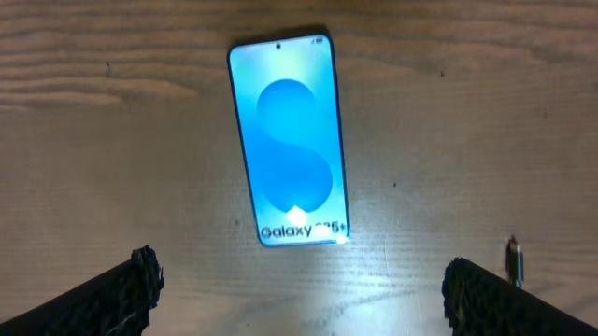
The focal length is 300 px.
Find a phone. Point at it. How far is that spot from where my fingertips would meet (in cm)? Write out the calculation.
Where the fingertips would meet: pixel (298, 275), depth ≈ 9.5 cm
Phone: pixel (281, 69), depth ≈ 21.0 cm
Forward = object depth − fingertip depth = 21.0 − 9.5 = 11.5 cm
Right of the fingertips ≈ -1.3 cm
Down from the fingertips ≈ -10.2 cm
Distance = √(forward² + right² + down²) = √(11.5² + (-1.3)² + (-10.2)²) = 15.4 cm
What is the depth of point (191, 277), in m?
0.27
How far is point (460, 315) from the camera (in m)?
0.09
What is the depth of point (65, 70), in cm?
22.7
